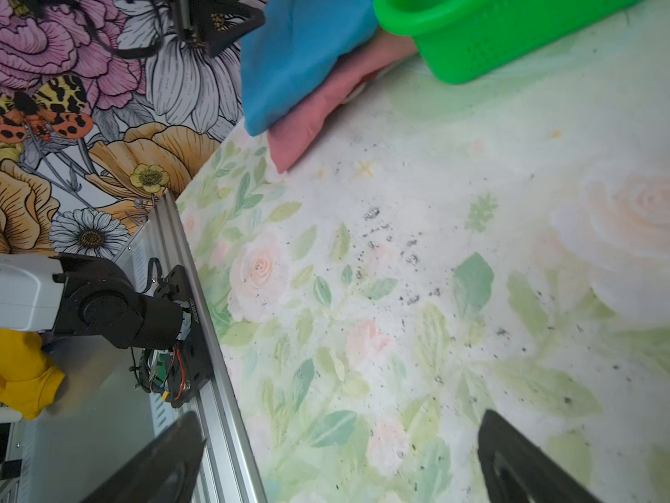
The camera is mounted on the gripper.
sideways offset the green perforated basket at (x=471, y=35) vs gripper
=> I'd say 11.6 cm right.
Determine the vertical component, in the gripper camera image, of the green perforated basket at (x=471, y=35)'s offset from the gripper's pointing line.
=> A correction of 14.4 cm up.
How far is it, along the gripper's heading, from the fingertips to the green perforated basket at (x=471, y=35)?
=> Still 23.5 cm.
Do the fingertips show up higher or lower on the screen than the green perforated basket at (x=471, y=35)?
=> In the photo, the fingertips appear lower than the green perforated basket at (x=471, y=35).
